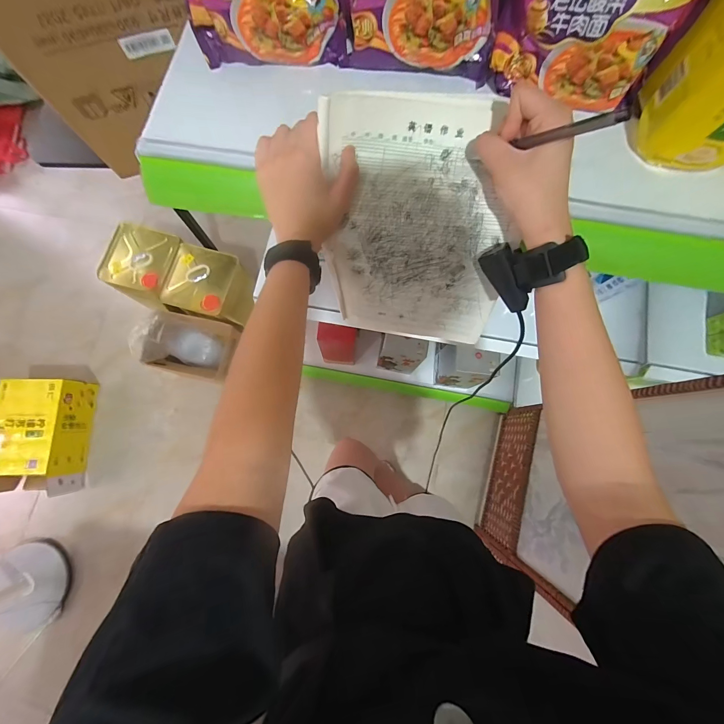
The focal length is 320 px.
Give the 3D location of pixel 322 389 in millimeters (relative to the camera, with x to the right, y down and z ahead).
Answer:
(-177, 125, 1442)

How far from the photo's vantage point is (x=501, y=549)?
1.01 metres

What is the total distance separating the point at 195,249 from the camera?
1152 millimetres

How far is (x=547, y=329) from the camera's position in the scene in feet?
0.99

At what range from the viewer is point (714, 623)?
189 mm

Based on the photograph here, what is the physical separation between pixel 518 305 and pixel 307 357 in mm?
999

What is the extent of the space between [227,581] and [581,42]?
50.7cm

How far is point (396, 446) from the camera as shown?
4.416 ft

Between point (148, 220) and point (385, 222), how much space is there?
1.65 meters

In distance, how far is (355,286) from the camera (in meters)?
0.43

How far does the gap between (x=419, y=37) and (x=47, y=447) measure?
1541 mm

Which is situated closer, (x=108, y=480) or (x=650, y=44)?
(x=650, y=44)

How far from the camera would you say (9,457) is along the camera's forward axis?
1.09m

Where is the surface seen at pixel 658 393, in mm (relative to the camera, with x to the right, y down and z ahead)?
(571, 60, 614)

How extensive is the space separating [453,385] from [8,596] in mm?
1740

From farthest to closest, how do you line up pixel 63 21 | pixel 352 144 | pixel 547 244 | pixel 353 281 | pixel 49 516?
pixel 49 516, pixel 63 21, pixel 353 281, pixel 352 144, pixel 547 244

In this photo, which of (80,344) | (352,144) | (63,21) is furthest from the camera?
(80,344)

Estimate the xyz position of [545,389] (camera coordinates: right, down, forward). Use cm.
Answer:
(18.0, 2.7, 31.2)

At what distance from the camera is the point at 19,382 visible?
118.3cm

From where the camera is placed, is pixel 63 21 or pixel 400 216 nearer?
pixel 400 216

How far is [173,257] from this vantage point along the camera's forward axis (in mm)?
1140

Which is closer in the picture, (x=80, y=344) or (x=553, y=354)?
(x=553, y=354)

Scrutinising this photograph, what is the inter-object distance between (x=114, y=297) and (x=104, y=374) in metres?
0.38
